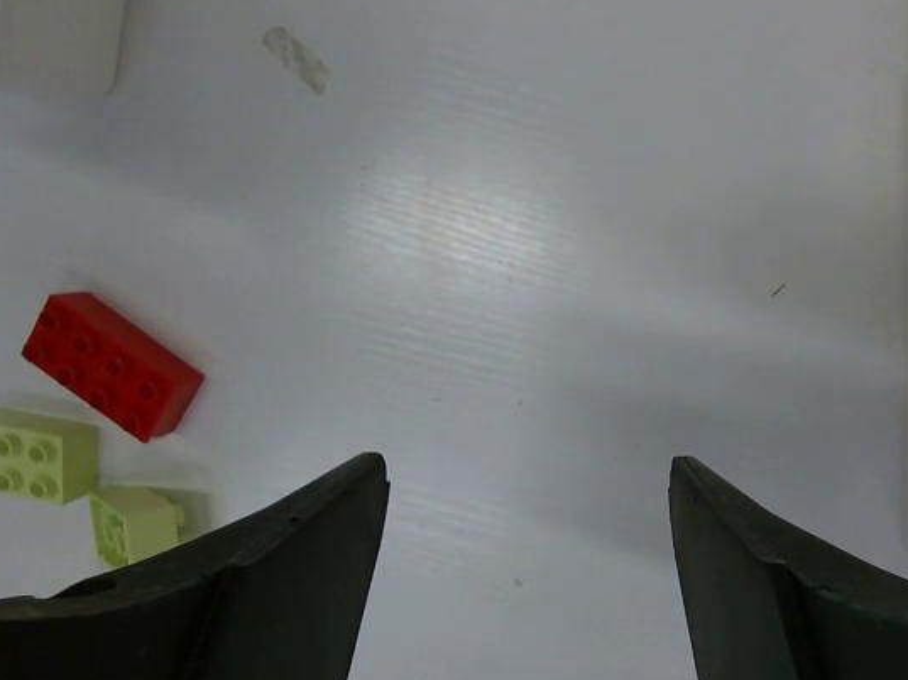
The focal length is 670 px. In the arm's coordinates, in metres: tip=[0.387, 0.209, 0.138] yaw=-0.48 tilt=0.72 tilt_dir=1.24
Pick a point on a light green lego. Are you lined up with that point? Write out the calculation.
Light green lego: at (46, 455)
Going straight down, the gripper lands at: (578, 385)
Offset right in the picture ≈ -0.220 m
Offset up in the picture ≈ -0.030 m
Picture right, in the arm's axes = (cos(yaw), sin(yaw)) = (cos(-0.48), sin(-0.48)) = (0.887, -0.462)
Picture up, in the arm's axes = (-sin(yaw), cos(yaw)) = (0.462, 0.887)
Move = offset right * picture right + offset up * picture up = -0.220 * (0.887, -0.462) + (-0.030) * (0.462, 0.887) = (-0.209, 0.075) m
Goal = tip + move = (0.387, 0.209) + (-0.209, 0.075) = (0.178, 0.284) m
Distance to move = sqrt((-0.209)^2 + 0.075^2) = 0.222 m
Lined up (within 0.02 m)? 0.222 >= 0.02, so no
